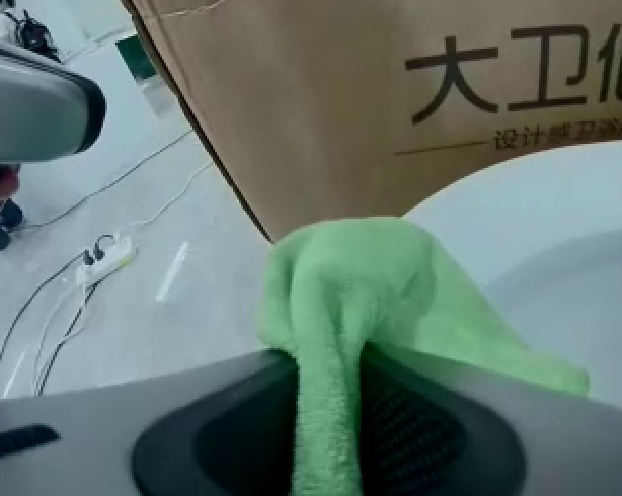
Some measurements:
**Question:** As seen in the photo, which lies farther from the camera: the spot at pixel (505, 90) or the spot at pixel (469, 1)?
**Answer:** The spot at pixel (505, 90).

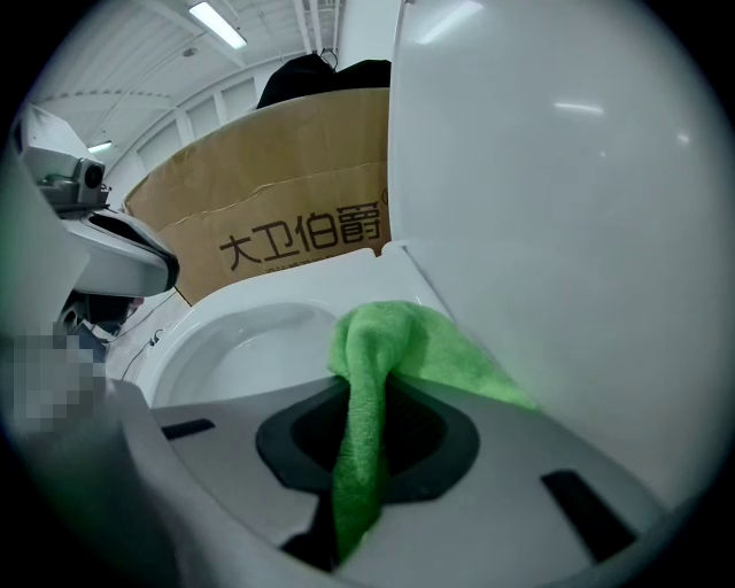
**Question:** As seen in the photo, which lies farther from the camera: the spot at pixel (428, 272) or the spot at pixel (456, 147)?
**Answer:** The spot at pixel (428, 272).

